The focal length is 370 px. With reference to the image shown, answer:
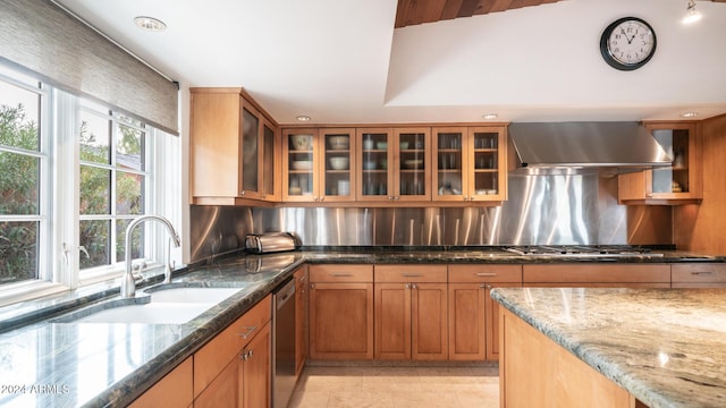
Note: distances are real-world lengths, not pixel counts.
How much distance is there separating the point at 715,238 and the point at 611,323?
9.42ft

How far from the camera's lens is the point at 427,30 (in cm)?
260

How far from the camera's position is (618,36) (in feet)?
8.57

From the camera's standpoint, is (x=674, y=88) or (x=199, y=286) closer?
(x=199, y=286)

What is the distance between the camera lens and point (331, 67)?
2080 millimetres

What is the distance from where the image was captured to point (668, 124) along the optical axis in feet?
10.5

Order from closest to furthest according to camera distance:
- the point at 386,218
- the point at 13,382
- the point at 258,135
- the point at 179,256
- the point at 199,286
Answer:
1. the point at 13,382
2. the point at 199,286
3. the point at 179,256
4. the point at 258,135
5. the point at 386,218

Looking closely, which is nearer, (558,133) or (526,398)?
(526,398)

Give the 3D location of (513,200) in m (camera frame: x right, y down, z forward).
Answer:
(1.43, -0.04, 3.51)

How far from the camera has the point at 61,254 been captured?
5.14 ft

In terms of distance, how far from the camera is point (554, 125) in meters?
3.18

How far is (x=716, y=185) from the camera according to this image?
3.05m

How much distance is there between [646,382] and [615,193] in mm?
3285

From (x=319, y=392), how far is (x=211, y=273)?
113 cm

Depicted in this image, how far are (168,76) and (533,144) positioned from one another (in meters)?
2.74

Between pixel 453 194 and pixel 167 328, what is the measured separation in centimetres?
258

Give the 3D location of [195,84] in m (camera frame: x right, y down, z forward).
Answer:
(-1.05, -0.75, 2.31)

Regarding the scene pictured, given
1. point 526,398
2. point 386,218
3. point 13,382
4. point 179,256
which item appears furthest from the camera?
point 386,218

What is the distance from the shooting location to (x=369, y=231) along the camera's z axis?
11.7 feet

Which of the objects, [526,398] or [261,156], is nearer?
[526,398]

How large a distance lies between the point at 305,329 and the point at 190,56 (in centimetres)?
206

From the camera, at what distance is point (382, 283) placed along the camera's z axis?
9.55ft

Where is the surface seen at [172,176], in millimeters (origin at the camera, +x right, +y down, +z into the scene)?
(-1179, -172, 2279)
